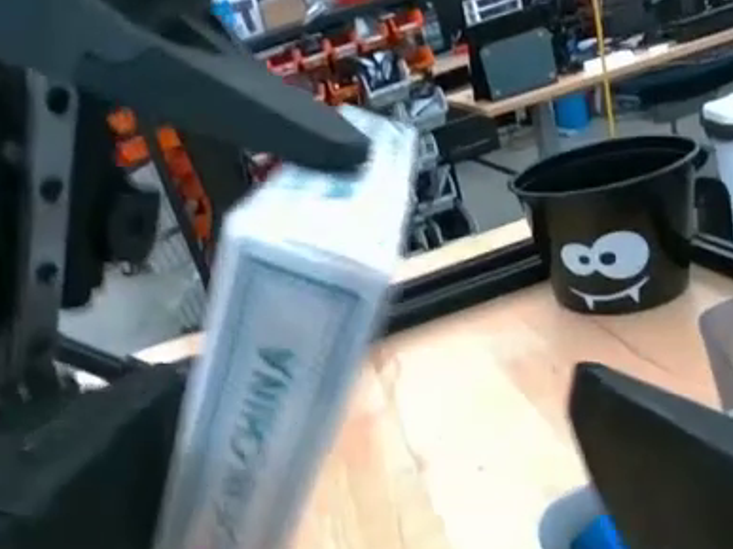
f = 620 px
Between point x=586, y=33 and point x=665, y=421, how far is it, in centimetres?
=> 257.9 centimetres
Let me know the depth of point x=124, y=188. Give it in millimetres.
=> 157 millimetres
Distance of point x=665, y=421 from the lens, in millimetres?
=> 84 millimetres
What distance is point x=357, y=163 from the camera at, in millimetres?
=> 97 millimetres
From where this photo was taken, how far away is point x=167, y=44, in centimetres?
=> 10.0 centimetres
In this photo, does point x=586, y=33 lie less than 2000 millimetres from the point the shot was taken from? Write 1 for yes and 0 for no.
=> 0
